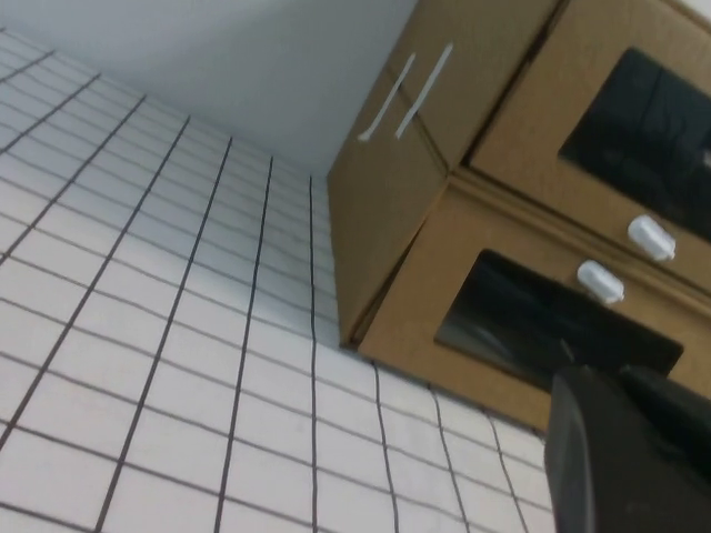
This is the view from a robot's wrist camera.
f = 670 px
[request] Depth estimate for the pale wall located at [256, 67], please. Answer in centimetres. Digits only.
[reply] 67.9
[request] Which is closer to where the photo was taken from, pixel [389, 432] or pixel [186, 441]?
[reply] pixel [186, 441]
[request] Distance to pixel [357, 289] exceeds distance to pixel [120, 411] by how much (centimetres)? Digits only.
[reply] 15.8
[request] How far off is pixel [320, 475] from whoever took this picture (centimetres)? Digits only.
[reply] 34.2
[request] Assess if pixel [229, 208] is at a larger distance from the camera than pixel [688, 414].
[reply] Yes.
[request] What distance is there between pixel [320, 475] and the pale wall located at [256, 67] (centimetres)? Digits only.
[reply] 46.6
